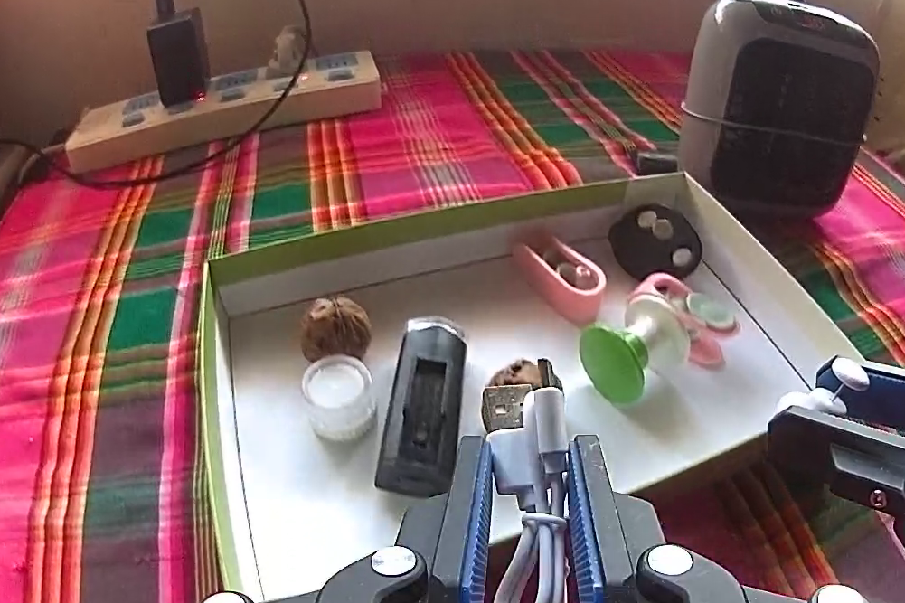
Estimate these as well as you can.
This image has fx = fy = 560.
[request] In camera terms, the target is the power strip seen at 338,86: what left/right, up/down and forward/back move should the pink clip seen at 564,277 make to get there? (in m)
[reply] left 0.153 m; up 0.147 m; forward 0.110 m
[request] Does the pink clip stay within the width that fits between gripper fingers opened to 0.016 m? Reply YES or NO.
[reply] NO
